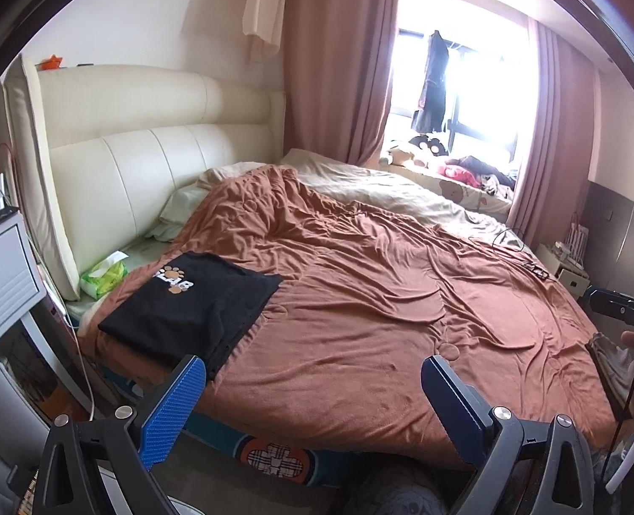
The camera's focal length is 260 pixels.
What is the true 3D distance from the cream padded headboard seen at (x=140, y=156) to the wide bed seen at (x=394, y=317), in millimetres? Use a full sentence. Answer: The direct distance between the cream padded headboard seen at (x=140, y=156) and the wide bed seen at (x=394, y=317) works out to 878mm.
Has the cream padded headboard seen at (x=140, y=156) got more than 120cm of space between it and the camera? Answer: no
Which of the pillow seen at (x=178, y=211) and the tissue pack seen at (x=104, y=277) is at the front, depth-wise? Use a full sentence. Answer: Between the pillow seen at (x=178, y=211) and the tissue pack seen at (x=104, y=277), the one more in the foreground is the tissue pack.
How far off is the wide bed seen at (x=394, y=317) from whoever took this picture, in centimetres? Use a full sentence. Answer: Along the camera's viewing axis, the wide bed seen at (x=394, y=317) is 54.7cm out.
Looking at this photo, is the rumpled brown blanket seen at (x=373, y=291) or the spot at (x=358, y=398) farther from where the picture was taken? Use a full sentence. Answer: Between the rumpled brown blanket seen at (x=373, y=291) and the spot at (x=358, y=398), the object deeper in the scene is the rumpled brown blanket seen at (x=373, y=291).
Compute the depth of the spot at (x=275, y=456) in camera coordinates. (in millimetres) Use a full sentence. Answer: Looking through the camera, the spot at (x=275, y=456) is about 385mm away.
